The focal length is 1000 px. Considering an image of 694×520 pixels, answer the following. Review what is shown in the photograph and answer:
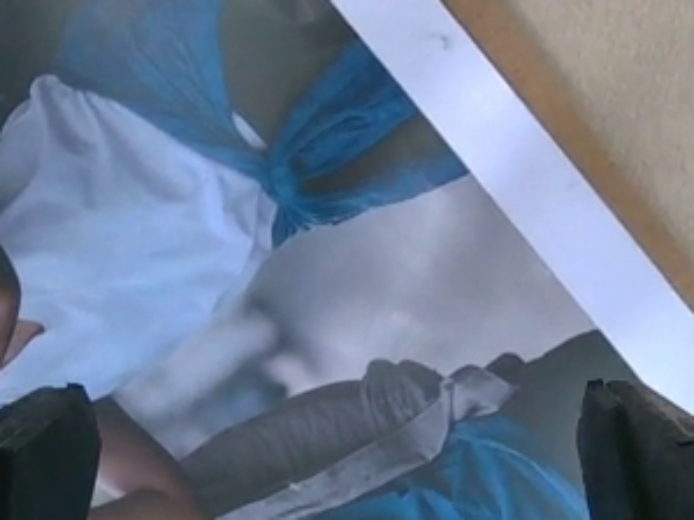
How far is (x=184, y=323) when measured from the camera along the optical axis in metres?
0.214

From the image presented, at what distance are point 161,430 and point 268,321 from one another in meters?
0.038

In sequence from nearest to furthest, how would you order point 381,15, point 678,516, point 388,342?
point 678,516 < point 381,15 < point 388,342

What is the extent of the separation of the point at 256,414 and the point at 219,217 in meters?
0.044

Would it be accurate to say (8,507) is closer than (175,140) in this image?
Yes

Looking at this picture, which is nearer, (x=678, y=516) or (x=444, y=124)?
(x=678, y=516)

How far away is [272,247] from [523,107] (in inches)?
2.29

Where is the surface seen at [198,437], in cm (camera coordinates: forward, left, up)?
(22.2, 3.2, -3.9)

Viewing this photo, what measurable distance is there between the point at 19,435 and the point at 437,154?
98mm

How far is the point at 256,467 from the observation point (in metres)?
0.221

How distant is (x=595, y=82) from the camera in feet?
0.600

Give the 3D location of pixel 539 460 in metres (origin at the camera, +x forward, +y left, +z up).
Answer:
(0.205, -0.040, -0.041)

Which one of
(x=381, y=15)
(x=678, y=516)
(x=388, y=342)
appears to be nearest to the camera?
(x=678, y=516)

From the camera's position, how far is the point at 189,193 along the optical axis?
205 millimetres

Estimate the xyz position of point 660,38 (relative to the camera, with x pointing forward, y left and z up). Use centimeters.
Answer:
(17.8, -5.7, 4.0)

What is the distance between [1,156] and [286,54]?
0.067 meters

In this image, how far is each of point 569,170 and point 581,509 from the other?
72 millimetres

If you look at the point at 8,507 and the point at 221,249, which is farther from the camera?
the point at 221,249

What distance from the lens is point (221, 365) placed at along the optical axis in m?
0.216

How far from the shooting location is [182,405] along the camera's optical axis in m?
0.221

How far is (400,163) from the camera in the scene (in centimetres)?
19.3

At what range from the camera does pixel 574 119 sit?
18.4 cm

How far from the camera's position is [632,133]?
184 mm
